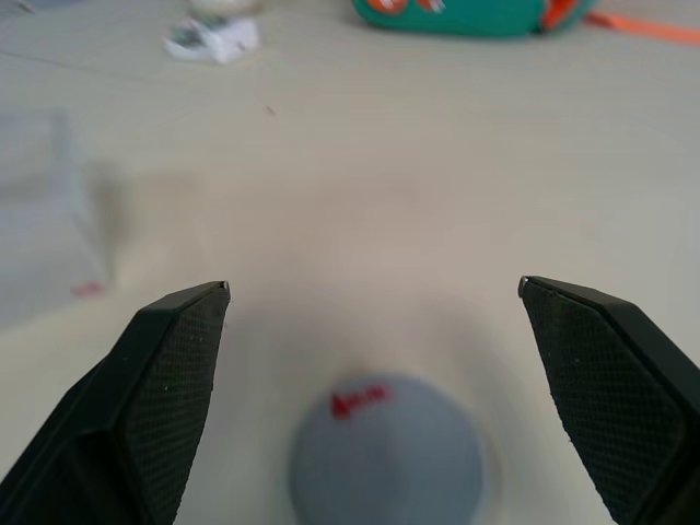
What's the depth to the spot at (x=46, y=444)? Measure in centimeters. 5.5 cm
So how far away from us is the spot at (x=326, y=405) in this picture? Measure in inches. 5.1 in
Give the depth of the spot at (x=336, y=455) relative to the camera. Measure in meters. 0.118 m
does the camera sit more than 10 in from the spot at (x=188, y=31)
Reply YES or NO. YES
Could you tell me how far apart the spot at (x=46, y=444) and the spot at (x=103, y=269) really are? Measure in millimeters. 148 mm
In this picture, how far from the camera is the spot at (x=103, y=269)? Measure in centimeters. 18.6 cm
